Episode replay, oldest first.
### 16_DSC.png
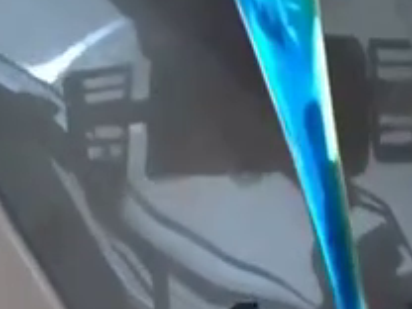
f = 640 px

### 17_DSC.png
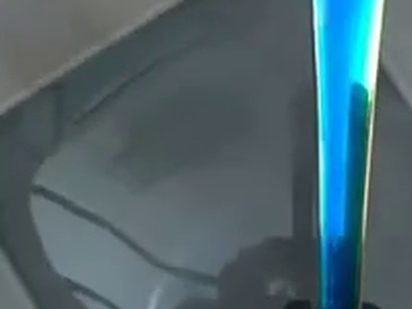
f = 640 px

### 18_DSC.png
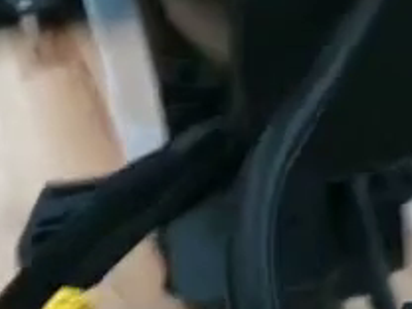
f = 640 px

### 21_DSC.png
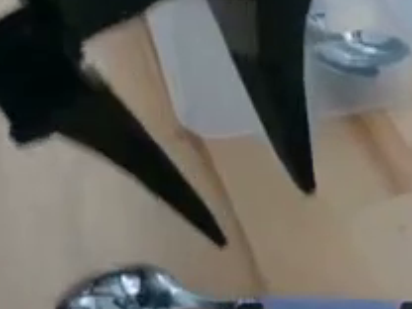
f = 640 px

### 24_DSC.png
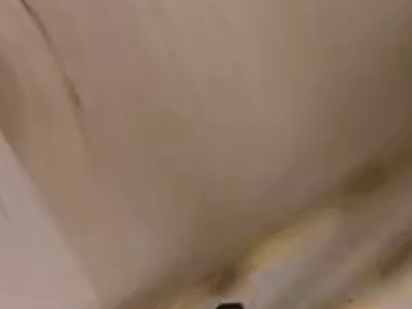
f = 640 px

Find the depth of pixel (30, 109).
Approximately 0.114 metres.
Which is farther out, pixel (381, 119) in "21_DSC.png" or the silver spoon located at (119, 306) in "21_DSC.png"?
Pixel (381, 119) in "21_DSC.png".
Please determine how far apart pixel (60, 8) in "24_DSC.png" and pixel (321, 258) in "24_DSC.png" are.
Approximately 0.063 metres.
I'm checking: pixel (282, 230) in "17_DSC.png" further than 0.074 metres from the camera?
Yep.
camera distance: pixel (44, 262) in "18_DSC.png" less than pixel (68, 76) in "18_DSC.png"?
Yep.
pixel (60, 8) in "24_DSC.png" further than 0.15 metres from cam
Nope.
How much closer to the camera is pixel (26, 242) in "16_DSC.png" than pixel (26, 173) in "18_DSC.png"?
0.226 metres.
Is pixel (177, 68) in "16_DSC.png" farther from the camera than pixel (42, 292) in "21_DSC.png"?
Nope.
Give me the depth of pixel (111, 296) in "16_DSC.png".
Approximately 0.183 metres.
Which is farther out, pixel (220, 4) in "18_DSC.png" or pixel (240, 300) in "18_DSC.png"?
Pixel (220, 4) in "18_DSC.png".
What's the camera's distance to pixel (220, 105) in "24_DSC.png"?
Approximately 0.112 metres.
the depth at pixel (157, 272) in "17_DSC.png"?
Approximately 0.188 metres.
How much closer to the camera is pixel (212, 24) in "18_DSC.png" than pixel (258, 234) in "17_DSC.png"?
0.055 metres.
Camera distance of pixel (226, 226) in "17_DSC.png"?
Approximately 0.188 metres.
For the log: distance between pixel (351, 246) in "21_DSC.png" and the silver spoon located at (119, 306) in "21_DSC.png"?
Approximately 0.102 metres.
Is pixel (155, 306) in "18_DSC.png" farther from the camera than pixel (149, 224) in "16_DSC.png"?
Yep.
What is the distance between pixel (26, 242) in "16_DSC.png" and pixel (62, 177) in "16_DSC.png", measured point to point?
Approximately 0.022 metres.
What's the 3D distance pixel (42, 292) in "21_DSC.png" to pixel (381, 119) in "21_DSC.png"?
Approximately 0.184 metres.
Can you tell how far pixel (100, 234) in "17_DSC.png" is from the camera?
Approximately 0.192 metres.
